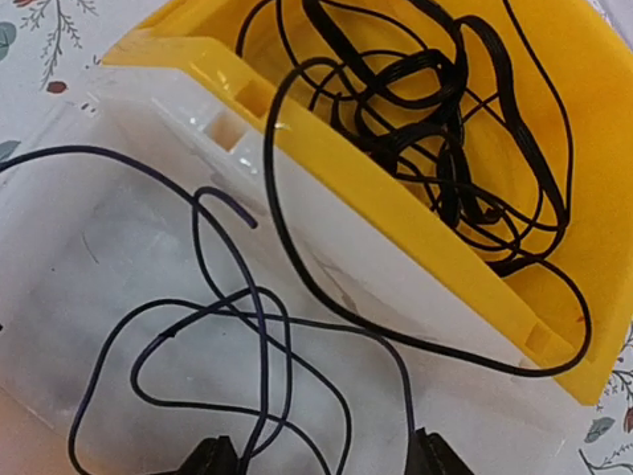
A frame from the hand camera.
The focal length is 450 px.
distance pixel (80, 320) and pixel (174, 237)
a. 4.6 centimetres
b. 2.7 centimetres
a
Where along the depth axis is pixel (239, 271), counting from the camera?
a. 7.9 centimetres
b. 22.3 centimetres
c. 11.1 centimetres
d. 15.8 centimetres
d
For this image, determine the depth of pixel (546, 173).
a. 22.8 centimetres
b. 14.6 centimetres
b
what is distance of pixel (174, 237) to the camera
a. 58.0 centimetres
b. 15.6 centimetres
c. 30.0 centimetres
b
What's the depth of pixel (131, 433) in this frame?
a. 25.1 centimetres
b. 44.4 centimetres
c. 8.0 centimetres
d. 14.2 centimetres
d
Pixel (580, 147) — depth?
a. 15.3 centimetres
b. 24.0 centimetres
a
Would you say pixel (80, 320) sits under 6 centimetres away from the camera?
a. Yes
b. No
b
